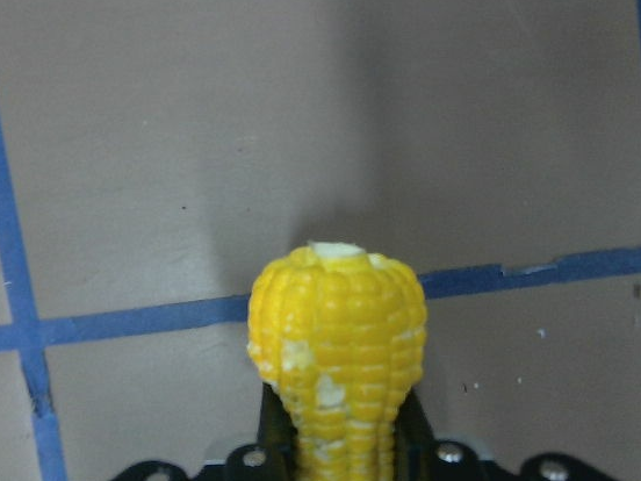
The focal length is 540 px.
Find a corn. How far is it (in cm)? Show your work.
Pixel: (338, 311)
Edge pixels: (257, 366), (422, 372)
Span in pixels = √((422 - 257)² + (372 - 366)²) = 165 px
Actual span ≈ 4.3 cm
Distance = focal length × actual span / span in pixels = 540 × 4.3 / 165 = 14.1 cm
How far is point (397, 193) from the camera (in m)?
0.192
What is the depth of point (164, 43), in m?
0.190
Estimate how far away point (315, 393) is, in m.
0.133
